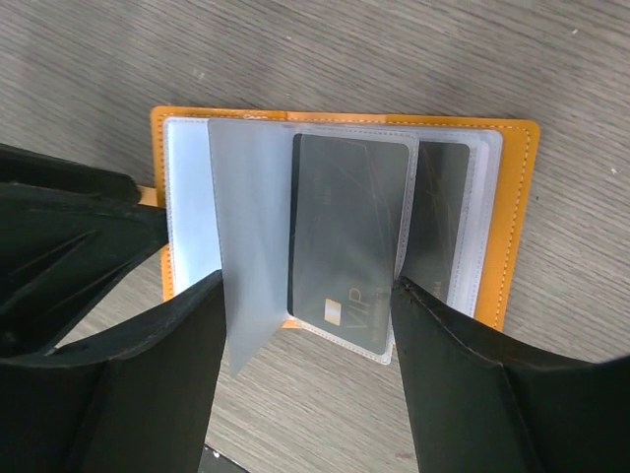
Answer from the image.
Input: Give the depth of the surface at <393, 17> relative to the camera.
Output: 15.0 centimeters from the camera.
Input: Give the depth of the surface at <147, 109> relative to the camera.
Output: 18.9 centimeters from the camera.
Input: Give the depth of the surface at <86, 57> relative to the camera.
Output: 19.1 centimeters from the camera.
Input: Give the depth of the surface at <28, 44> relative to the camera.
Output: 19.8 centimeters from the camera.
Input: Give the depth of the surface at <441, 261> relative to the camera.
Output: 15.5 centimeters from the camera.
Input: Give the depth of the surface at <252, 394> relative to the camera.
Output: 21.4 centimeters from the camera.
